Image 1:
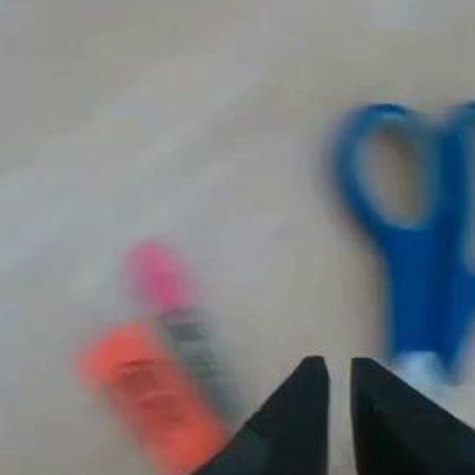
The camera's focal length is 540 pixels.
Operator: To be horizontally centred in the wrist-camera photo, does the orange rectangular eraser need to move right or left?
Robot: right
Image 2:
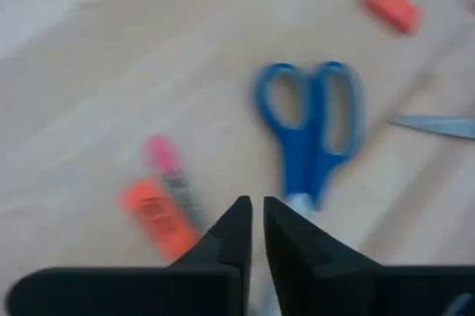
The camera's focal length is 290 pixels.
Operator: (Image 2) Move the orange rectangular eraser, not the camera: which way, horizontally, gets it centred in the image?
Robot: right
